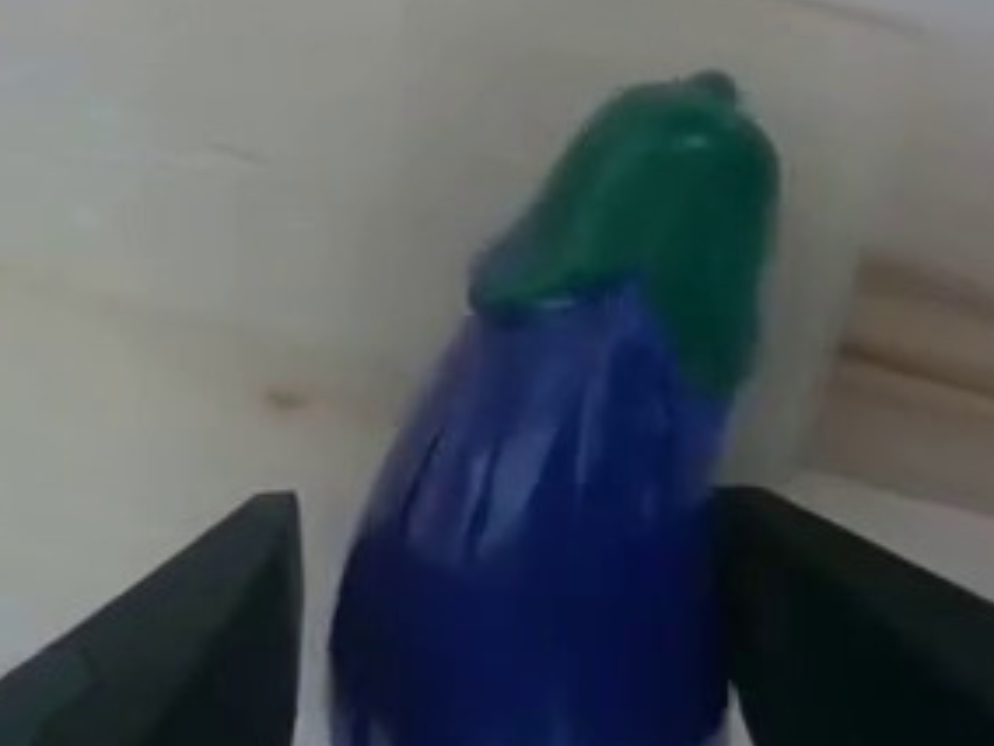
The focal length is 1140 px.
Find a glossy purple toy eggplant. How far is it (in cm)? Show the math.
Position in the image: (526, 667)
Endpoints: (384, 475), (705, 504)
Span in the image = sqrt((705 - 384)**2 + (504 - 475)**2) = 322 px
Real span ~ 2.8 cm
Distance from the camera = focal length * real span / span in the image = 1140 * 2.8 / 322 = 9.9 cm
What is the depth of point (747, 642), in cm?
9.7
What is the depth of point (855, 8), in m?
0.103
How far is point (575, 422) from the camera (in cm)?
9.4
